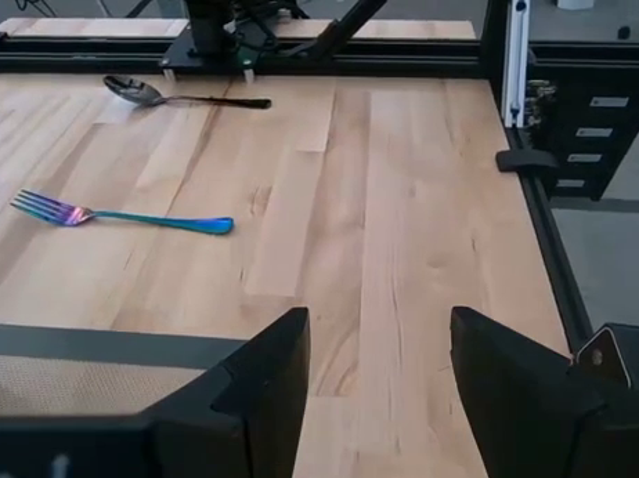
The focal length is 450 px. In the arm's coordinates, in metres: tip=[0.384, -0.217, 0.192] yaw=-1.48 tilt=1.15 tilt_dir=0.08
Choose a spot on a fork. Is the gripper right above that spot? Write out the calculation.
Fork: pixel (64, 214)
Where the gripper would land: below the image
Error right in the image ≈ -0.262 m
Error up in the image ≈ 0.253 m
Image right, in the arm's axes = (cos(yaw), sin(yaw)) = (cos(-1.48), sin(-1.48)) = (0.091, -0.996)
Image up, in the arm's axes = (-sin(yaw), cos(yaw)) = (0.996, 0.091)
Move = error right × image right + error up × image up = -0.262 × (0.091, -0.996) + 0.253 × (0.996, 0.091) = (0.228, 0.284) m
Goal = tip + move = (0.384, -0.217) + (0.228, 0.284) = (0.612, 0.067) m
Distance to move = √(0.228² + 0.284²) = 0.364 m
Lined up (within 0.02 m)? 0.364 ≥ 0.02, so no
